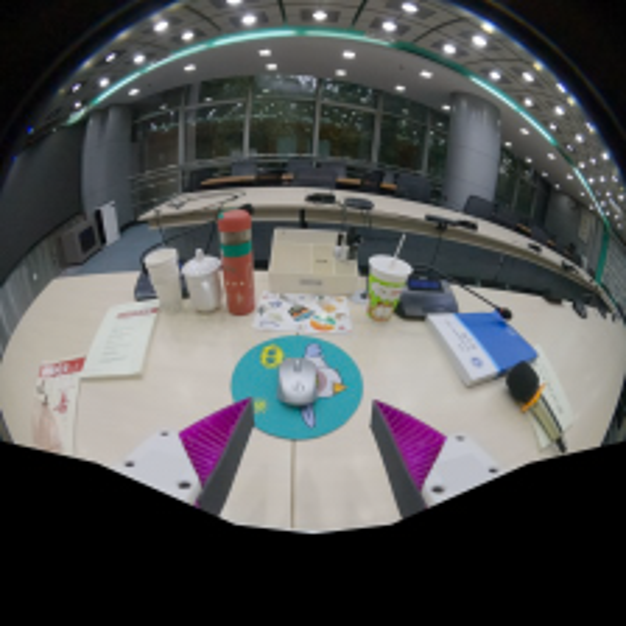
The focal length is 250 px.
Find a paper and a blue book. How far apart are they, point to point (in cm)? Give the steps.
Paper: pixel (308, 314), depth ≈ 55.1 cm
Blue book: pixel (482, 347), depth ≈ 44.8 cm
Offset in the image plane ≈ 39.6 cm
Depth offset = 55.1 - 44.8 = 10.3 cm
Straight-line distance = √(offset in the image plane² + depth offset²) = √(39.6² + 10.3²) = 40.9 cm
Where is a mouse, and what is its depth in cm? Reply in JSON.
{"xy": [297, 375], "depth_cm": 36.5}
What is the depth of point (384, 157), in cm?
440.0
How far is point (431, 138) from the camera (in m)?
3.99
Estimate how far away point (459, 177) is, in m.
2.97
